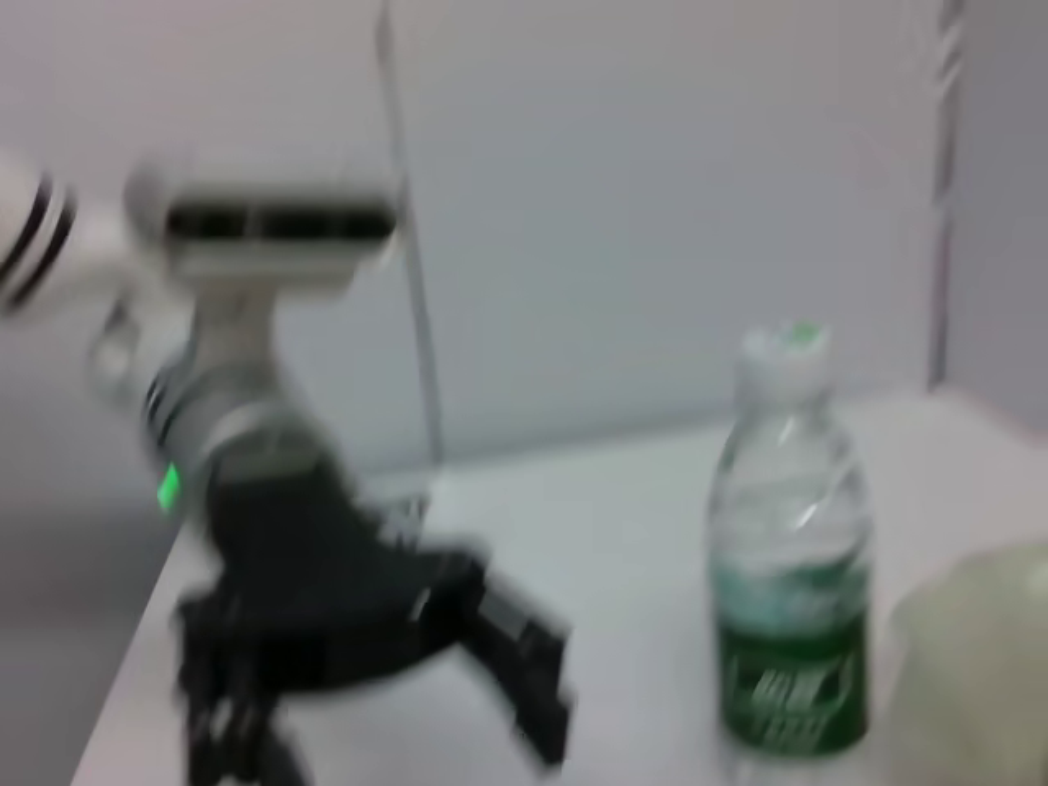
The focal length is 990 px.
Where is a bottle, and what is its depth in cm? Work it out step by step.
Location: (786, 573)
Opposite edges: (708, 542), (870, 542)
Size in pixels = 870 - 708 = 162 px
Actual size ~ 6.0 cm
Distance = focal length * actual size / size in pixels = 990 * 6.0 / 162 = 36.7 cm
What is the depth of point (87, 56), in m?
0.676
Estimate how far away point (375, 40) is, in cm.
70.1
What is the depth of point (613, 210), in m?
0.758
